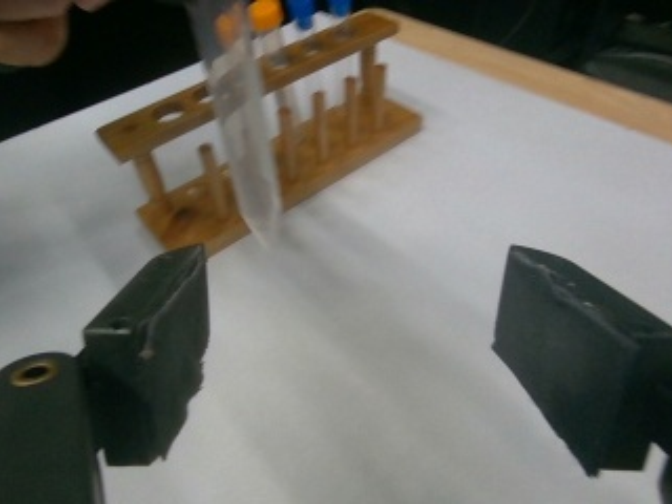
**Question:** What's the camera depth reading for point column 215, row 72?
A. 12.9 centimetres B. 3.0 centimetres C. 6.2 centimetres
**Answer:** A. 12.9 centimetres

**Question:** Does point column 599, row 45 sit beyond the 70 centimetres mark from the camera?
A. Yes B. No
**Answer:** A. Yes

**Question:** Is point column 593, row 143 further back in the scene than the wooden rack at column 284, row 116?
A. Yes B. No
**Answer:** A. Yes

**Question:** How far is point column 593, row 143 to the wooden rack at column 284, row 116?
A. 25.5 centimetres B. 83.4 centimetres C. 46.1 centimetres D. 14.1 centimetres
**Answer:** A. 25.5 centimetres

